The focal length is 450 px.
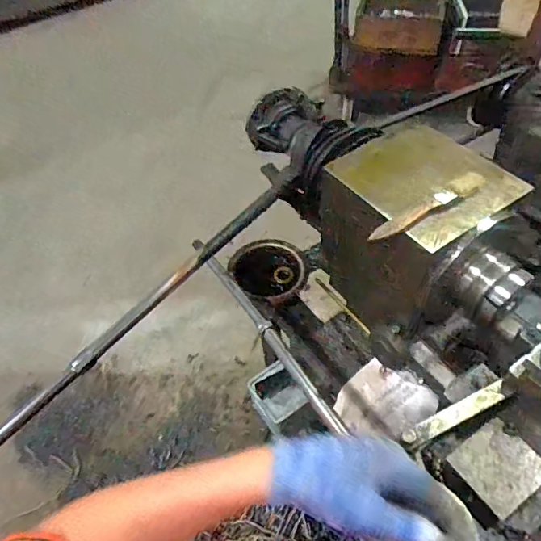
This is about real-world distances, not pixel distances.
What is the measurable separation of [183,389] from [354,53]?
1.783 metres

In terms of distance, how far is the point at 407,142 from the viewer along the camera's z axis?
531 mm

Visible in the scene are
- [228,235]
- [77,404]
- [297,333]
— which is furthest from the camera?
[77,404]

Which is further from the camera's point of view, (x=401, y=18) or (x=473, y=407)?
(x=401, y=18)

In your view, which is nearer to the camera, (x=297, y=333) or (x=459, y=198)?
(x=459, y=198)

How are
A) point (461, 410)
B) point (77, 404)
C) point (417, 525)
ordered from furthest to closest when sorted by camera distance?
point (77, 404) → point (461, 410) → point (417, 525)

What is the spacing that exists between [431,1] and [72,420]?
2.240m

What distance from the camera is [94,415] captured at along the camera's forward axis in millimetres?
1491

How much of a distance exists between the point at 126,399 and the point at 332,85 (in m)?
1.777

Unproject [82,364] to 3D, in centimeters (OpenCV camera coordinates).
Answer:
(-21.3, 10.7, 51.0)

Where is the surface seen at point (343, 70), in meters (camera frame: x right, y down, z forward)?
(0.366, -1.002, 2.254)

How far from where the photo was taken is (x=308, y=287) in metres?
0.740

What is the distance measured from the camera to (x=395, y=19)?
2.115 metres

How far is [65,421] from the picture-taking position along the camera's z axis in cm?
140.9

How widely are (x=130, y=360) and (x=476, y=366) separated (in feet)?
3.972

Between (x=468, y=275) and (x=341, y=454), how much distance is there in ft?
0.856

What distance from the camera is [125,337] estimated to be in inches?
57.82

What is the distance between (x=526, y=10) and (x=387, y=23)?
4.676 ft

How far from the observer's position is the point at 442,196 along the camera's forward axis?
0.475 metres

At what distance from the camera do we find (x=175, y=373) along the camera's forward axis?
5.111ft

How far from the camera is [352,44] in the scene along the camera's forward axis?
7.233 feet

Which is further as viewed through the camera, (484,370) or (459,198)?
(484,370)

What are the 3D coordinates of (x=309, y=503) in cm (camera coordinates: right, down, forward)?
(2.6, 15.6, 30.1)
